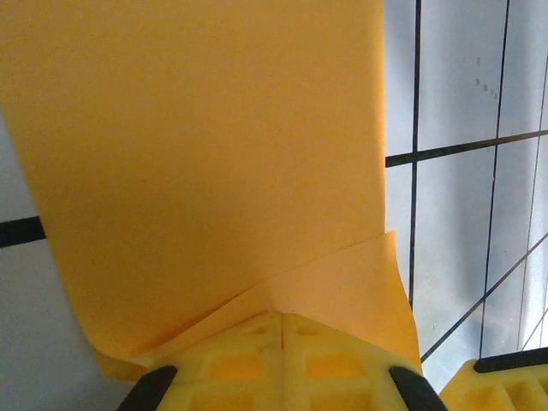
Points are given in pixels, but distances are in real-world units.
[INFO] measured distance point (528, 162) to point (105, 331): 29.6 centimetres
[INFO] measured depth of point (165, 60): 6.6 centimetres
[INFO] depth reading for point (67, 219): 5.8 centimetres
[INFO] farther of point (420, 318) and point (191, 295): point (420, 318)
[INFO] point (105, 331) z-depth: 6.5 centimetres
